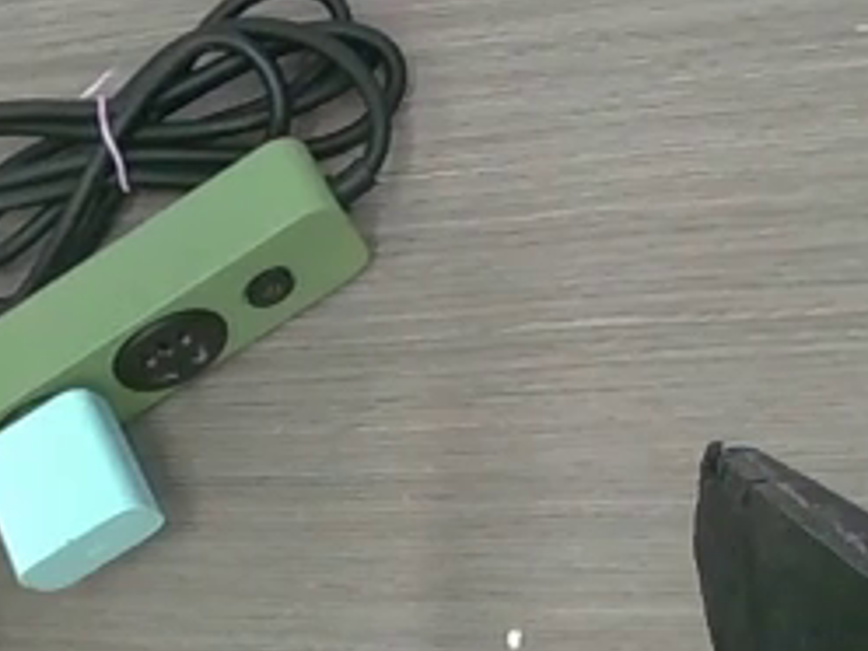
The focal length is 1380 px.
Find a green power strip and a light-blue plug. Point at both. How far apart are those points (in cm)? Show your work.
Green power strip: pixel (260, 243), depth ≈ 39.1 cm
Light-blue plug: pixel (57, 470), depth ≈ 38.6 cm
Gap across the image ≈ 8.6 cm
Depth gap = 39.1 - 38.6 = 0.5 cm
Straight-line distance = √(gap across the image² + depth gap²) = √(8.6² + 0.5²) = 8.6 cm
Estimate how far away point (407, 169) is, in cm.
43.5
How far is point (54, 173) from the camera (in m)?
0.444
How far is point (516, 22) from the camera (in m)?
0.439
